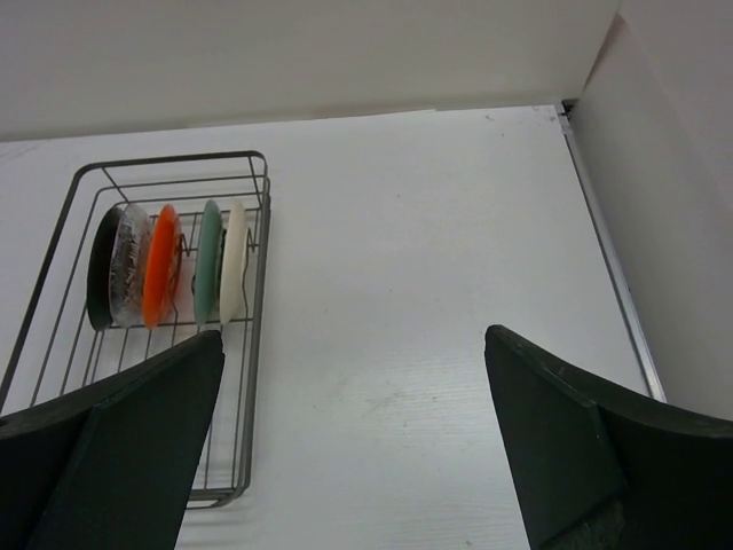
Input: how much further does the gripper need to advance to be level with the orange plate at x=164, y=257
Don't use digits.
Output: two hundred forty-four millimetres
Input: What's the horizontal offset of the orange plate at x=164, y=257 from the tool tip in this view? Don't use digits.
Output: left: two hundred eleven millimetres
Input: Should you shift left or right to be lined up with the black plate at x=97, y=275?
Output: left
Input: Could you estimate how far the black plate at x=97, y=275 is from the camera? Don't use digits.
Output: four hundred seventy-four millimetres
